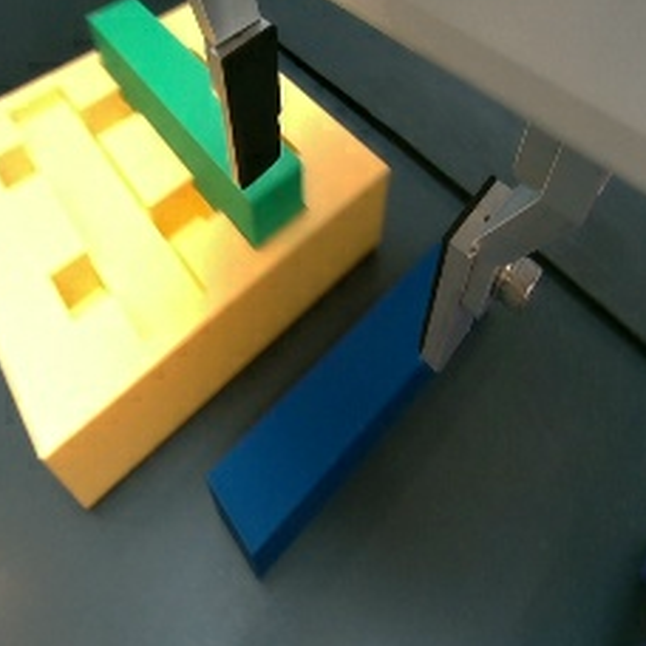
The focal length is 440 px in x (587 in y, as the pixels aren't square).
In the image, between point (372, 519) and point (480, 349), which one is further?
point (480, 349)

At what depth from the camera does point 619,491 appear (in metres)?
0.249

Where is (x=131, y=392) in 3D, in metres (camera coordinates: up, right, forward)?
(-0.026, -0.095, 0.216)

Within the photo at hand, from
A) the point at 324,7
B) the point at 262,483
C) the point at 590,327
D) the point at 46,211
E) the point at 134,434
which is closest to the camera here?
the point at 262,483

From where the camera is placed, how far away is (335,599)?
22.0 centimetres

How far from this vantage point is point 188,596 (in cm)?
21.9

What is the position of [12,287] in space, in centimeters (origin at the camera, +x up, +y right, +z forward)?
(1.5, -17.0, 23.8)

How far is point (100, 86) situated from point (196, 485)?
238 mm

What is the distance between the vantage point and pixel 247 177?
0.165 metres

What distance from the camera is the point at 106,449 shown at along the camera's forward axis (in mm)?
221

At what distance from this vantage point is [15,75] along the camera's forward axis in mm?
375

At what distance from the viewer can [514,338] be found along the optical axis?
296 millimetres

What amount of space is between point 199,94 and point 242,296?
108 millimetres

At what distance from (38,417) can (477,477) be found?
228mm

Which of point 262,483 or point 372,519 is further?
point 372,519

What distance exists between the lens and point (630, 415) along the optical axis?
271 millimetres

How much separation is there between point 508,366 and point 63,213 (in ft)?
0.941

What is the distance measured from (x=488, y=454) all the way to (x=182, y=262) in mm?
197

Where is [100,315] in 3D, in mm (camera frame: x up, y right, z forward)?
(3, -118, 230)

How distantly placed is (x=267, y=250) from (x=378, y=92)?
0.196 m

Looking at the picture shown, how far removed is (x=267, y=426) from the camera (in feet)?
0.729

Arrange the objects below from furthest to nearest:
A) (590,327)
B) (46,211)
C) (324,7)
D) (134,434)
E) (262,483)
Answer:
(324,7)
(590,327)
(46,211)
(134,434)
(262,483)

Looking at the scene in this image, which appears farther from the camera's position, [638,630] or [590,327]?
[590,327]
